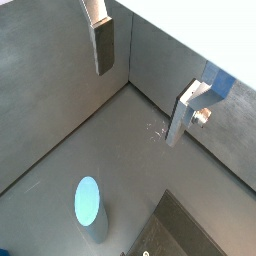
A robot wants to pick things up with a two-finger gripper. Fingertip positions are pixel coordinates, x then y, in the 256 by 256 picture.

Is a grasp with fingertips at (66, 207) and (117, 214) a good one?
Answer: Yes

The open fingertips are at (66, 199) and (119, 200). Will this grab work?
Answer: Yes

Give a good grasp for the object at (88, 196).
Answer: [[72, 212], [111, 208]]

